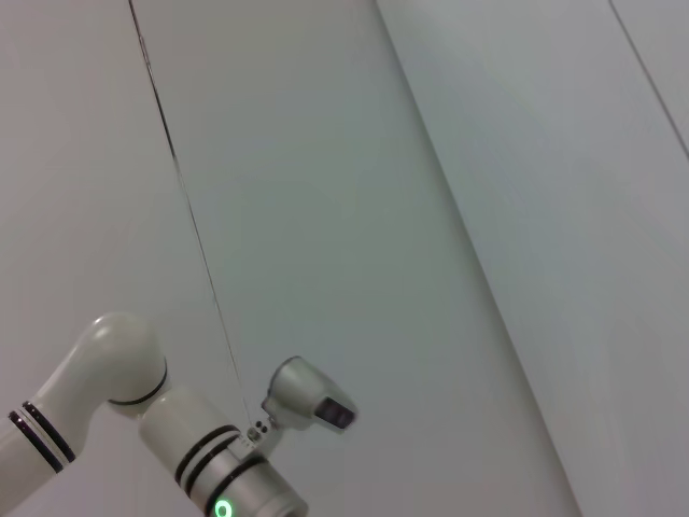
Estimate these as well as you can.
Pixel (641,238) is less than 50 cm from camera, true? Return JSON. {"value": false}
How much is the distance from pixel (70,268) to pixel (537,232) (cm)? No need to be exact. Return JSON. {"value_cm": 56}
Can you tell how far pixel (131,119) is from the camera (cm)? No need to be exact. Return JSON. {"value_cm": 85}
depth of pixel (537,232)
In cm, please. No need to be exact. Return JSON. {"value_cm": 77}
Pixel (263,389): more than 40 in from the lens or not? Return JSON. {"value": false}
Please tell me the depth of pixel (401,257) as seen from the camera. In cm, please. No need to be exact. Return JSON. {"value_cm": 87}
